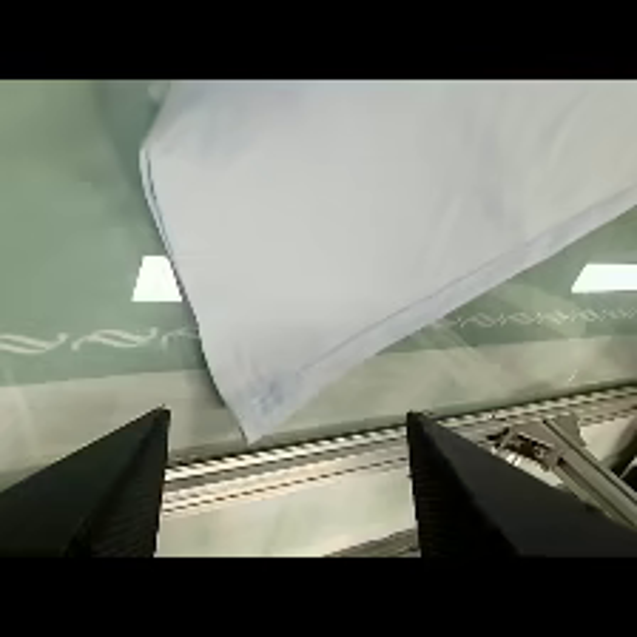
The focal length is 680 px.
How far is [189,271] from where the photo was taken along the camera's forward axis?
0.826 feet

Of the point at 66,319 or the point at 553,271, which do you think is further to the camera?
the point at 553,271

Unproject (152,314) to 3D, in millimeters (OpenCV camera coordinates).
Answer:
(-54, -6, 257)

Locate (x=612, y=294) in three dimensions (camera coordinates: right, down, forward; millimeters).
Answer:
(203, -23, 440)

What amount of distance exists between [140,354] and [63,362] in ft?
0.097

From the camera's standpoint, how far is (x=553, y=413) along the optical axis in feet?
1.615

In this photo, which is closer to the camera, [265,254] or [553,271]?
[265,254]

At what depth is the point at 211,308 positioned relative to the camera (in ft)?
0.879

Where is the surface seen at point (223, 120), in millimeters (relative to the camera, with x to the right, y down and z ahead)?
(-24, -68, 222)

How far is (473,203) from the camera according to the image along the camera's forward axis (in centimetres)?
31.4

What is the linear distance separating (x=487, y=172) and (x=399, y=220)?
0.050m

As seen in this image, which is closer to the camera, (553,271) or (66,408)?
(66,408)

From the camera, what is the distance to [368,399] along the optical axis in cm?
36.7

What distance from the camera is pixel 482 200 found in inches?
12.46

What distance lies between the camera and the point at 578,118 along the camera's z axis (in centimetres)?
32.1

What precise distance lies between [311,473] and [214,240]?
176mm

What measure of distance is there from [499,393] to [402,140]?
0.745 feet

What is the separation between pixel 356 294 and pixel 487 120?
0.302ft

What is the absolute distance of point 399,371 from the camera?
0.366 m

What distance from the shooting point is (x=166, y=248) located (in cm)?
24.2

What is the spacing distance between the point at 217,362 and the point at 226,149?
0.095 meters
